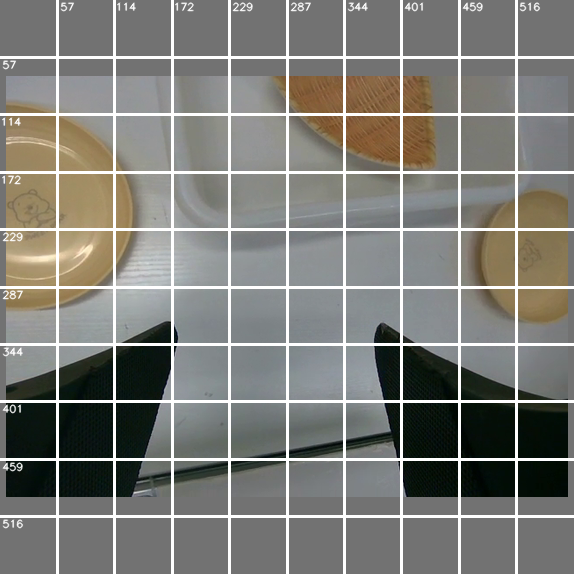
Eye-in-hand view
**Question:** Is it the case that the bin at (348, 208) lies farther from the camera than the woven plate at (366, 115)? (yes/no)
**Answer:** No

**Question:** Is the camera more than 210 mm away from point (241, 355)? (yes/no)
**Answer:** Yes

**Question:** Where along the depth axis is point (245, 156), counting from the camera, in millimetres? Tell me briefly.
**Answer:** Roughly 414 mm.

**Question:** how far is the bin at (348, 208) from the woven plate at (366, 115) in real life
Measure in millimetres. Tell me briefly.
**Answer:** Straight line: 188 mm.

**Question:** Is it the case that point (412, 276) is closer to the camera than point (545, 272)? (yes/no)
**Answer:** Yes

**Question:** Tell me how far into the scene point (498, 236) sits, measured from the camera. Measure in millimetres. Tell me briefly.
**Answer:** 532 mm, roughly.

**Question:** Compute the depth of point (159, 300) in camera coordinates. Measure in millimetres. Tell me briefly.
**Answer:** Around 388 mm.

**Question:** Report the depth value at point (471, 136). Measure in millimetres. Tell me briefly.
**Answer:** Around 425 mm.

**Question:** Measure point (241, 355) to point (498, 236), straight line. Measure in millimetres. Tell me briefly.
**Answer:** 432 mm or so.

